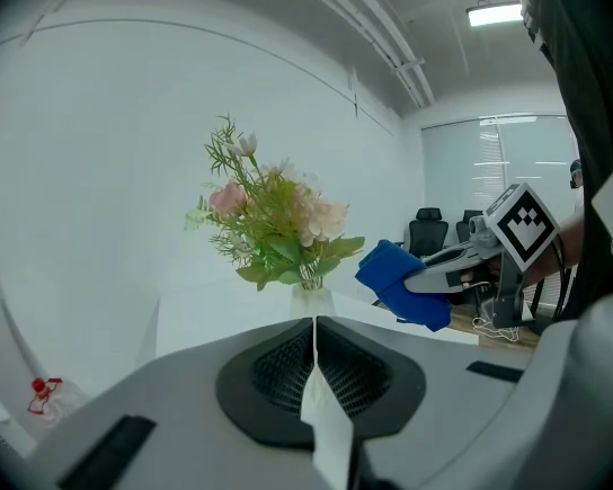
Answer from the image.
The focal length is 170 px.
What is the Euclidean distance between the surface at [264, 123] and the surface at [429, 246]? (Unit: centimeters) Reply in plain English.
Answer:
The estimated distance from the surface at [429, 246] to the surface at [264, 123] is 202.3 cm.
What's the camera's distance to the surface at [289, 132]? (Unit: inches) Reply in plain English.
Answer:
The surface at [289, 132] has a depth from the camera of 36.9 in.
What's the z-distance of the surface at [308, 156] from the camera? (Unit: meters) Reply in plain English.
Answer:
From where the picture was taken, the surface at [308, 156] is about 1.043 m away.
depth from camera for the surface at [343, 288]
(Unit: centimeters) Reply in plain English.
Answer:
The camera is separated from the surface at [343, 288] by 134.8 cm.
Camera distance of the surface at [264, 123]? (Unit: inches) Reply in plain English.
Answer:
The surface at [264, 123] sits 32.8 in from the camera.
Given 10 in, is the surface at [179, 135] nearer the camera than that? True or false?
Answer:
false
